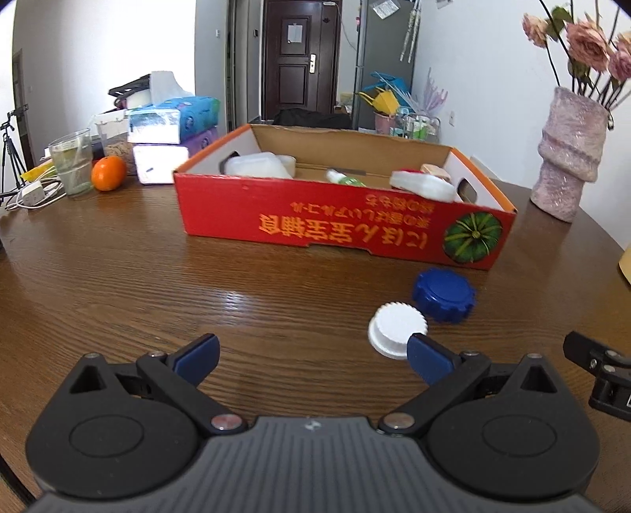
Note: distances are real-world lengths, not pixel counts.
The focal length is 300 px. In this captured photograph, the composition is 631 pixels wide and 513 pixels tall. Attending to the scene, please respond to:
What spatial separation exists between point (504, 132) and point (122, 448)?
4.496ft

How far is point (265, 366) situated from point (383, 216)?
0.152m

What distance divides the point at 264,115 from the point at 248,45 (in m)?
1.231

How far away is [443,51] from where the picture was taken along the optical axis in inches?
59.38

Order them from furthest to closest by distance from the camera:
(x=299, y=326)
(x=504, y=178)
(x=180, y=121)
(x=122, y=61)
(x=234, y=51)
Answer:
(x=234, y=51), (x=122, y=61), (x=504, y=178), (x=180, y=121), (x=299, y=326)

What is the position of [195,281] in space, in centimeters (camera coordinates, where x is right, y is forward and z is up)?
(-9.9, 23.2, -1.5)

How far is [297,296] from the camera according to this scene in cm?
22.6

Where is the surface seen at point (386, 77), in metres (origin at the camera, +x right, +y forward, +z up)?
(0.616, 2.116, 1.587)

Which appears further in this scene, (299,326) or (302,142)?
(302,142)

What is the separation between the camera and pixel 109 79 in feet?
6.366

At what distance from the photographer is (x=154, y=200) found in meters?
0.351

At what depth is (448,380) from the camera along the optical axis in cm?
7.6

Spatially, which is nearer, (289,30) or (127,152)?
(127,152)

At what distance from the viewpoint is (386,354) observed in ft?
0.602

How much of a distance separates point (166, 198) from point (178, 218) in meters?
0.070

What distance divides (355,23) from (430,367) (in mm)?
4647

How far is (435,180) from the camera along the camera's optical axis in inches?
7.00

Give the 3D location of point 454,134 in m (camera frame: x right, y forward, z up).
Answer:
(0.816, 1.462, 0.750)

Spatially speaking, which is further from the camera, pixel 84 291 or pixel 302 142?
pixel 302 142

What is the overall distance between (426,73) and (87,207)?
2.464m

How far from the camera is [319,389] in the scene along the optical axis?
16.4 centimetres

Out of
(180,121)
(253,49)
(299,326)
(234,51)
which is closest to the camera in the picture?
(299,326)

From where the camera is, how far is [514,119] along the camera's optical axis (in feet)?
2.836
